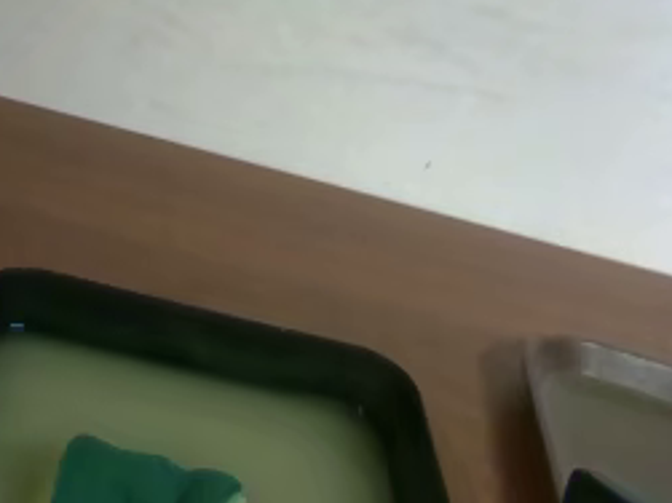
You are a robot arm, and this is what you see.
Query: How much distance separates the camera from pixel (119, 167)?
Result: It's about 56.5 cm away.
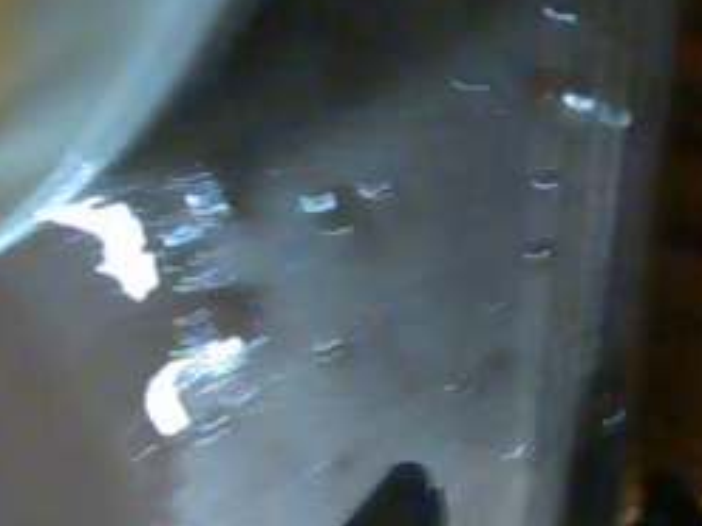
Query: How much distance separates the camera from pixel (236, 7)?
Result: It's about 10.8 cm away.
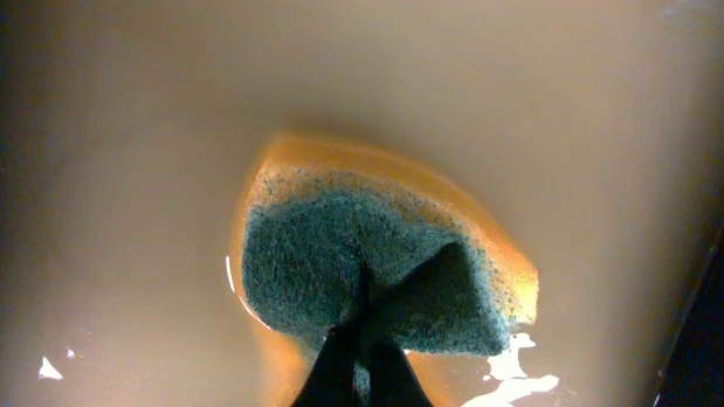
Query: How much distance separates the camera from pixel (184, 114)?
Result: It's about 8.8 cm away.
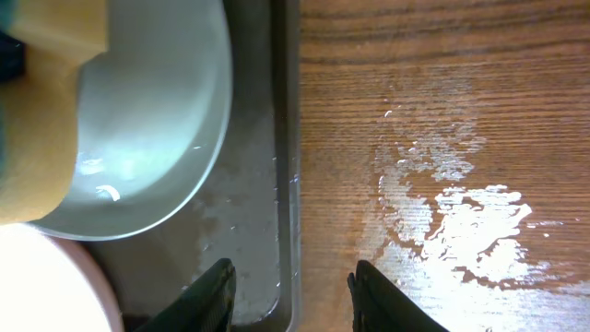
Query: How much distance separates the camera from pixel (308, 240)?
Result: It's about 17.0 cm away.
